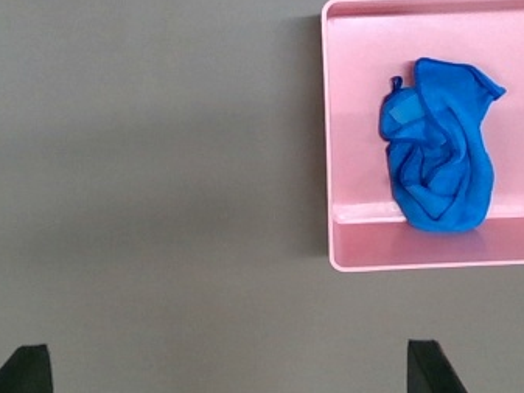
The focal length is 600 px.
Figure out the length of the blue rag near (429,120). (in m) 0.168 m
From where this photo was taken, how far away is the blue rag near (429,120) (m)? 0.587 m
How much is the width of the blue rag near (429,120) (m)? 0.097 m
